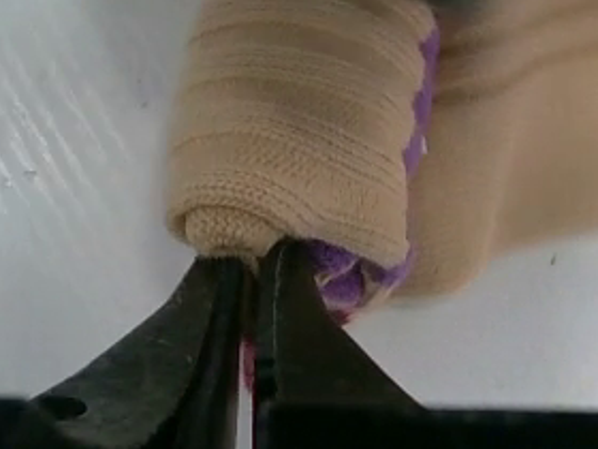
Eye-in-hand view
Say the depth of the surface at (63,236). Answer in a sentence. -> The depth of the surface at (63,236) is 0.178 meters.
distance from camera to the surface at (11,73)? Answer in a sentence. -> Relative to the camera, the surface at (11,73) sits at a depth of 0.175 meters.
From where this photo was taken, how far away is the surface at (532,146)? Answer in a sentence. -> The image puts the surface at (532,146) at a depth of 0.180 meters.
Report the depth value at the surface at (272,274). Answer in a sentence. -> The distance from the camera to the surface at (272,274) comes out to 0.121 meters.
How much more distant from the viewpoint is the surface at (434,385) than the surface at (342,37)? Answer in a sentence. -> Depth-wise, the surface at (434,385) exceeds the surface at (342,37) by 0.060 meters.
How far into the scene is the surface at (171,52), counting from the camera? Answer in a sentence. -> In this image, the depth of the surface at (171,52) is roughly 0.181 meters.
